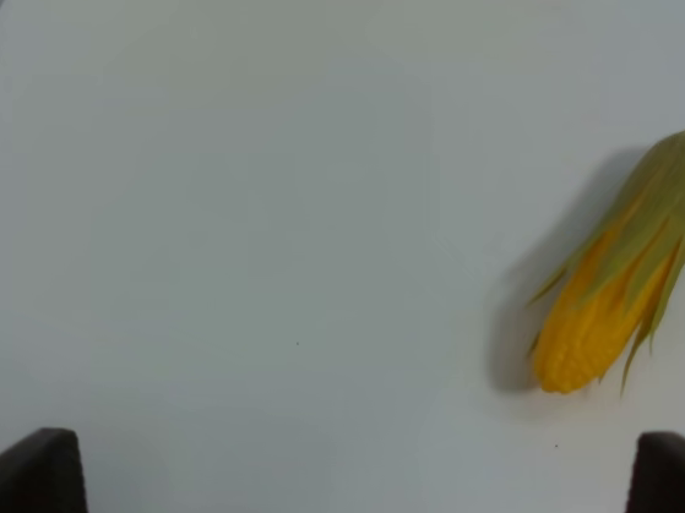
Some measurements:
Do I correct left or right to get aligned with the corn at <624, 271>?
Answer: Right
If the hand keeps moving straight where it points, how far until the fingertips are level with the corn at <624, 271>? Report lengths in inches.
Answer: 9.1 in
